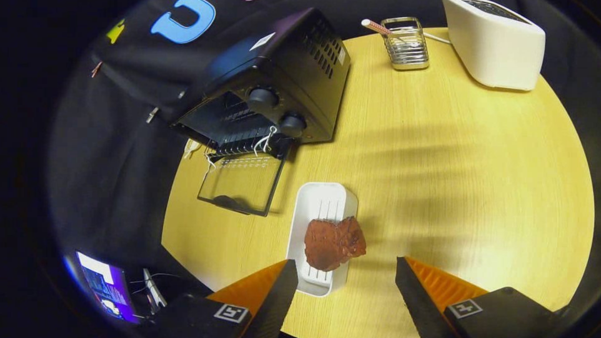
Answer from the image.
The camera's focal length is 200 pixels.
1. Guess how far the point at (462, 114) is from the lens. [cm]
22.1
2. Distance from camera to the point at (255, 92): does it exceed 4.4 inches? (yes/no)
Yes
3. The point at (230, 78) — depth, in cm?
21.7
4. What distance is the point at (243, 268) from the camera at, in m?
0.345
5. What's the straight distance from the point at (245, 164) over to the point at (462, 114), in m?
0.428
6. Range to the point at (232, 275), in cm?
35.8
